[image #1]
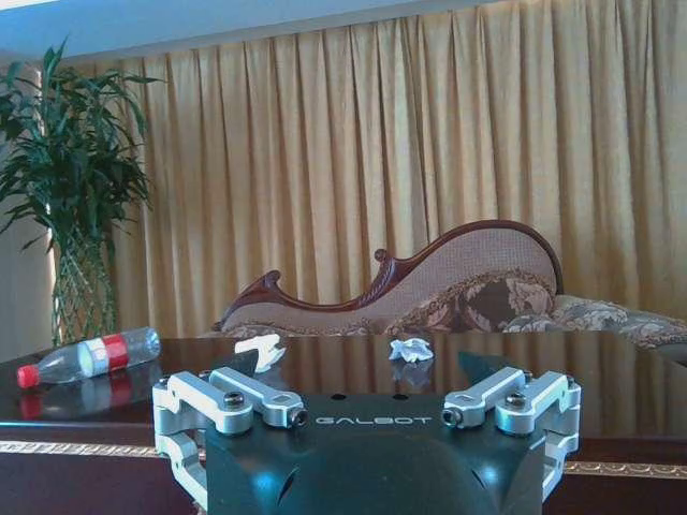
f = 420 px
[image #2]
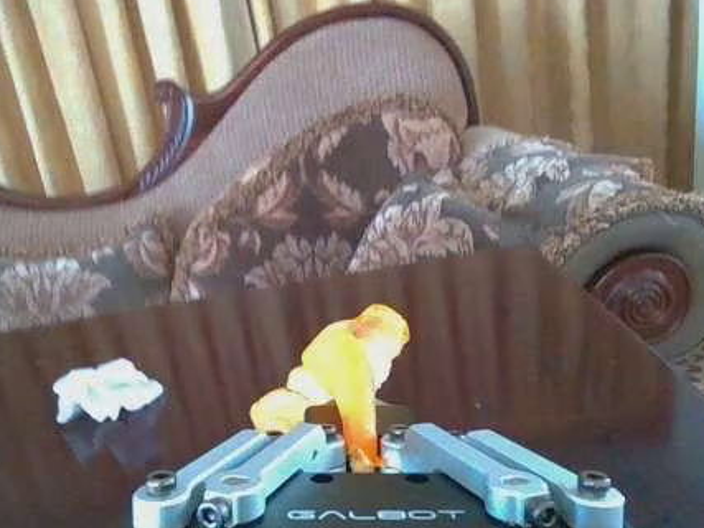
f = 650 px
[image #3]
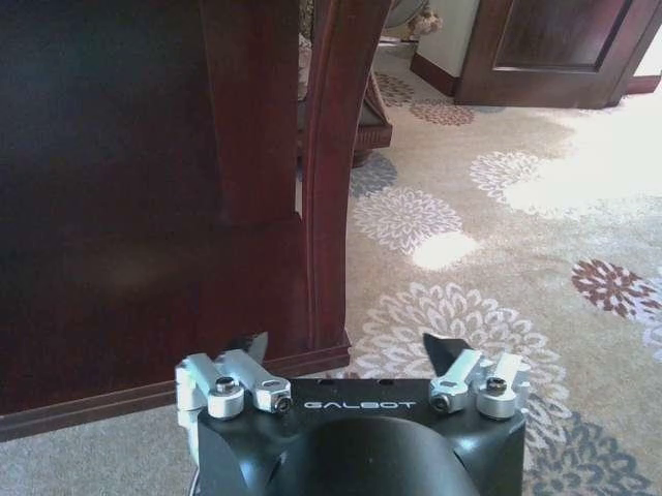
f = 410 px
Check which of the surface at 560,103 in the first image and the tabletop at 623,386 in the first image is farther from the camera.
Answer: the surface at 560,103 in the first image
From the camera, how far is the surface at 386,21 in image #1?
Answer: about 2.50 m
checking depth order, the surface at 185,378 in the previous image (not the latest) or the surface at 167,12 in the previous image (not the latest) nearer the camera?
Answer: the surface at 185,378 in the previous image (not the latest)
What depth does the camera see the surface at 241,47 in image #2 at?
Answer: about 2.14 m
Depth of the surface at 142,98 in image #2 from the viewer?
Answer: about 2.17 m
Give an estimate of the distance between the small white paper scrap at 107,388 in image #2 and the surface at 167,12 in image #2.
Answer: about 1.90 m
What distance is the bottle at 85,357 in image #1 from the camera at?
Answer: about 0.67 m
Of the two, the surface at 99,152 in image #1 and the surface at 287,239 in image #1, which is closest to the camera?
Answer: the surface at 99,152 in image #1
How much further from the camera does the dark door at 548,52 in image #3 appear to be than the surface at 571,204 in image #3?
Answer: about 0.49 m
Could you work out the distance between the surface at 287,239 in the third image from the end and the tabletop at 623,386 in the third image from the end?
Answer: about 2.30 m
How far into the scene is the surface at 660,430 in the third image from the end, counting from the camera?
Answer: about 0.40 m
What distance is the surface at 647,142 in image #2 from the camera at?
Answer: about 2.44 m
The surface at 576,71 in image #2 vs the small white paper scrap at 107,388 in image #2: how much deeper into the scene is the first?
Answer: about 1.83 m
